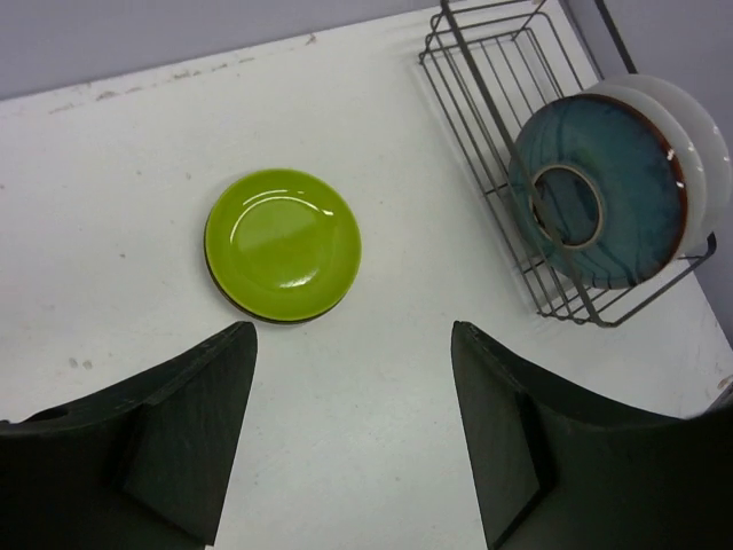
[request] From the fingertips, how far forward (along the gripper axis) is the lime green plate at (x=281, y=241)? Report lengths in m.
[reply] Approximately 0.231 m.
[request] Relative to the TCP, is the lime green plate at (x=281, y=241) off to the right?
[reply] No.
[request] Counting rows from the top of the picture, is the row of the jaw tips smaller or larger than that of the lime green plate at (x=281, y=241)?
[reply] Larger.
